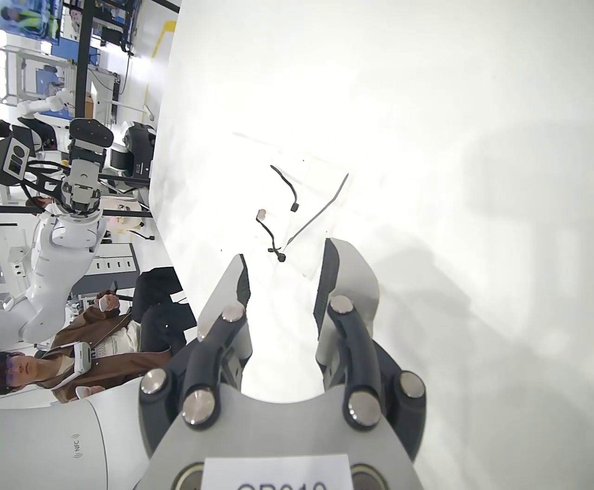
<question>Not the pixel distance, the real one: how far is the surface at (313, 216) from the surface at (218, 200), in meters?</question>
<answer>approx 0.161m</answer>
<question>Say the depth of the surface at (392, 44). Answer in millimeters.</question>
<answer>Close to 124mm.</answer>
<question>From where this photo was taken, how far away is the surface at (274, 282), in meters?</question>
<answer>0.215m, roughly.</answer>
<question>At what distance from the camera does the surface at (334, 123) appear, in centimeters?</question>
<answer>It's roughly 15.8cm from the lens.</answer>
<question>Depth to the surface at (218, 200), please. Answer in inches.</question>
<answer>11.3in, roughly.</answer>
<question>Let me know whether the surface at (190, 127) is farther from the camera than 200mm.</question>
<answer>Yes.</answer>
